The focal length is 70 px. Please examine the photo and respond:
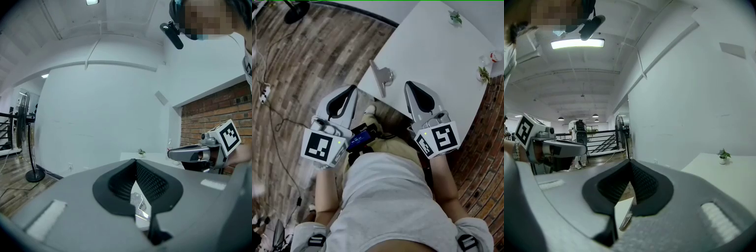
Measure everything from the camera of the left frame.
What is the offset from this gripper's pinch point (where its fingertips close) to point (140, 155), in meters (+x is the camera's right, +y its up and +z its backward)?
(0.126, -0.258, -0.628)

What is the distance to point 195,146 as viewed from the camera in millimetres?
149

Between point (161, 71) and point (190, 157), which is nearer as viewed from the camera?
point (190, 157)

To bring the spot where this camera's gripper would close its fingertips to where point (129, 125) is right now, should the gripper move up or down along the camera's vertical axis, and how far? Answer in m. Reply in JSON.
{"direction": "up", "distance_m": 0.055}

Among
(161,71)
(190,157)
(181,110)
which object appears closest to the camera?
(190,157)

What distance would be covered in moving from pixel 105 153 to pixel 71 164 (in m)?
0.609

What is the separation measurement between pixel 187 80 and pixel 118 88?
0.909 meters

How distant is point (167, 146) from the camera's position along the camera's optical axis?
2.160 feet

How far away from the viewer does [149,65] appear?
1.012 meters

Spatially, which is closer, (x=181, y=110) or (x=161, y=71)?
(x=181, y=110)

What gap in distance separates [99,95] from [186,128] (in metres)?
1.265

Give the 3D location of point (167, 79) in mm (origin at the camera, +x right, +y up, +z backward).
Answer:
(622, 730, -926)

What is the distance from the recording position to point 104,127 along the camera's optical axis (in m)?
1.000

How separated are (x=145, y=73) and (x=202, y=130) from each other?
45.89 inches

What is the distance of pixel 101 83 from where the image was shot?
101.8cm

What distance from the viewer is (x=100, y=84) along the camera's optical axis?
1017 mm

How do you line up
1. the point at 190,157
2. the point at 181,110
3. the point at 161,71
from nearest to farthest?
the point at 190,157 → the point at 181,110 → the point at 161,71

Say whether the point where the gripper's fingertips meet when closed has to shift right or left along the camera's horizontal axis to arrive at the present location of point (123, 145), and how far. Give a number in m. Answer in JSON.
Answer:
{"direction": "left", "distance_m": 0.054}

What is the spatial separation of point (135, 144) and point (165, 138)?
0.424m

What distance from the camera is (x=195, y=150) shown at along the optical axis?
0.124m

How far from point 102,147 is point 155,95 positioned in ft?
3.598

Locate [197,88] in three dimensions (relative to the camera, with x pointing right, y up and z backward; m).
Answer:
(0.669, 0.360, -0.473)

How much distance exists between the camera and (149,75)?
1.059m

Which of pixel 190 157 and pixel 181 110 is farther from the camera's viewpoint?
pixel 181 110

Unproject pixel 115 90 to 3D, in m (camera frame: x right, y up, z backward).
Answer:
(-0.162, 0.512, -1.023)

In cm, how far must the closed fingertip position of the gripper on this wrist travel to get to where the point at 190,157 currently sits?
13.2

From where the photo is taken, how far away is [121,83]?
1.031 meters
